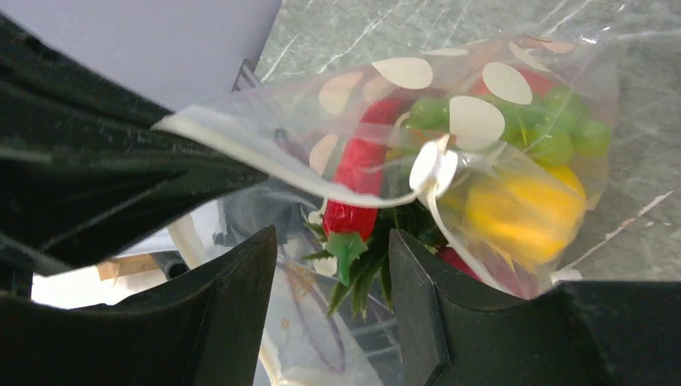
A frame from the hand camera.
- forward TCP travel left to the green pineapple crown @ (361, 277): 0.5 cm
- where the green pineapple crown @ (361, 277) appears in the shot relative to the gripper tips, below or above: below
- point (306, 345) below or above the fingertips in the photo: below
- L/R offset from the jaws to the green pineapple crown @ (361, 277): 1.4 cm to the right
